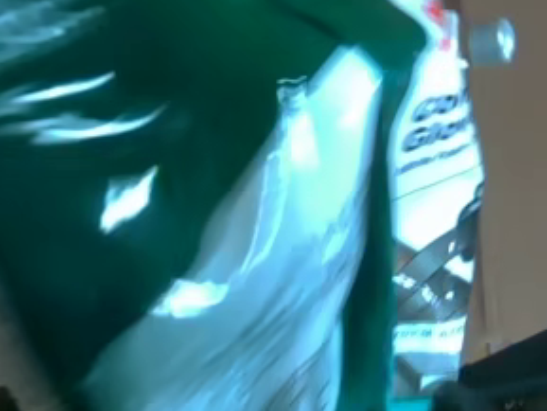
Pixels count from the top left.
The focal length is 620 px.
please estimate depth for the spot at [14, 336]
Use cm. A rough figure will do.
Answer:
29 centimetres from the camera.
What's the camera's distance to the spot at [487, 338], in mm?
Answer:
Roughly 1075 millimetres.
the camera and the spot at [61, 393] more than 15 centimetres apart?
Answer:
yes
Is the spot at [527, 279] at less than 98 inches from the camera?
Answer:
yes
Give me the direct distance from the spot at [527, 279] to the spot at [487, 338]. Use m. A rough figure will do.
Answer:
Roughly 0.13 metres.
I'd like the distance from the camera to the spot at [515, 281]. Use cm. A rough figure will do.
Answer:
That's 104 centimetres.
